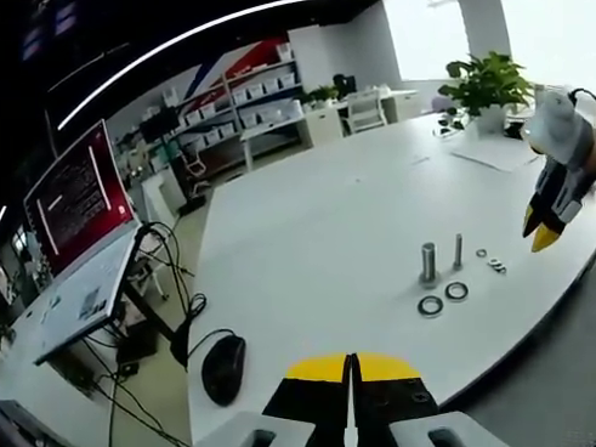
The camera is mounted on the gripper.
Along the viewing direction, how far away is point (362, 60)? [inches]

182.6 in

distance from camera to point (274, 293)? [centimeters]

44.1 cm

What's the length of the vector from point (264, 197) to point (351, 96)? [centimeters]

280.4 cm

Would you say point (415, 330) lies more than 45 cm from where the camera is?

no

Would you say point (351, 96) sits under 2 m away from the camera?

no

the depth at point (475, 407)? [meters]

0.170 m

